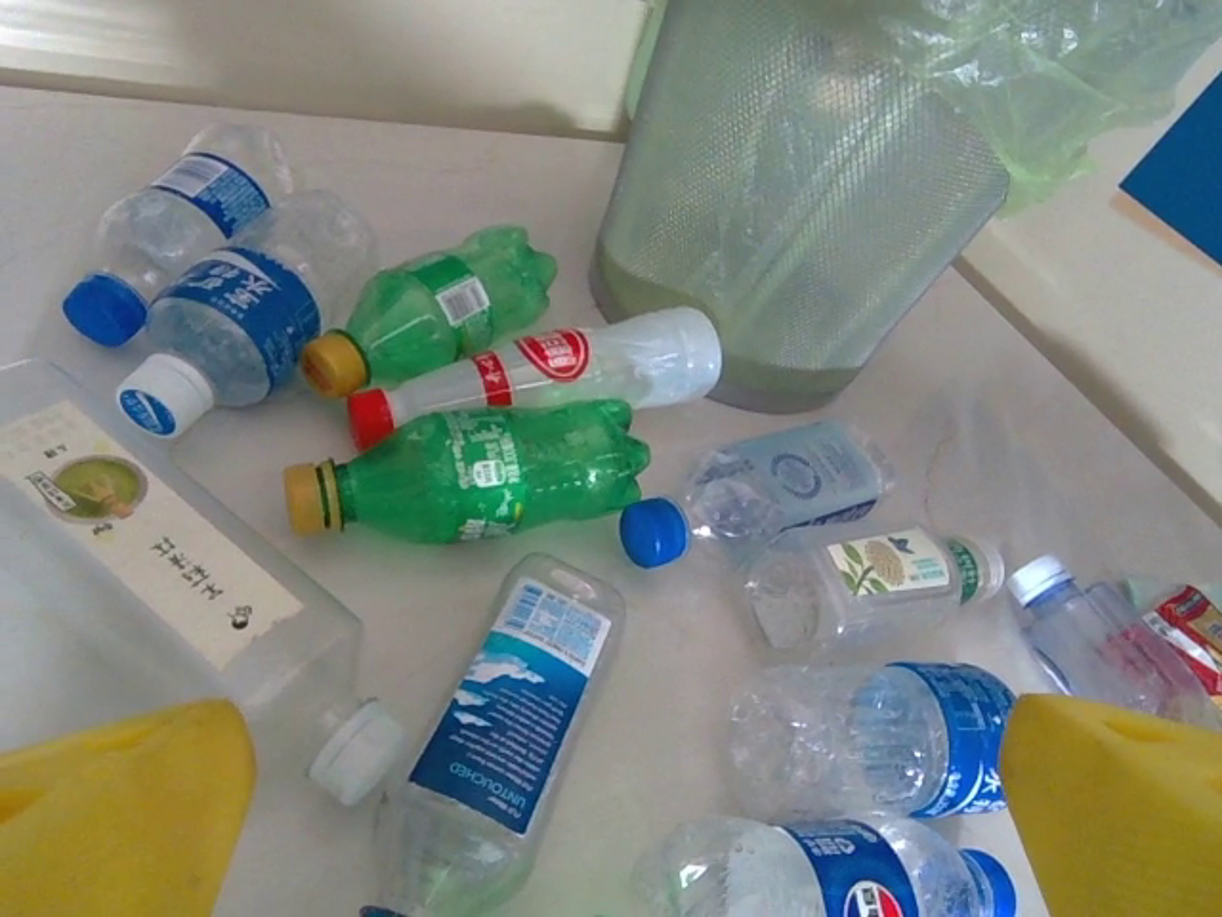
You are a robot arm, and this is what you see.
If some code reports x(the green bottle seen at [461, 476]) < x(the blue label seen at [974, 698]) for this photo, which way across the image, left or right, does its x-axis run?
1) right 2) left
1
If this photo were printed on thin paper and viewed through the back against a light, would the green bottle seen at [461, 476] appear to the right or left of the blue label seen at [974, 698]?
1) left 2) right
2
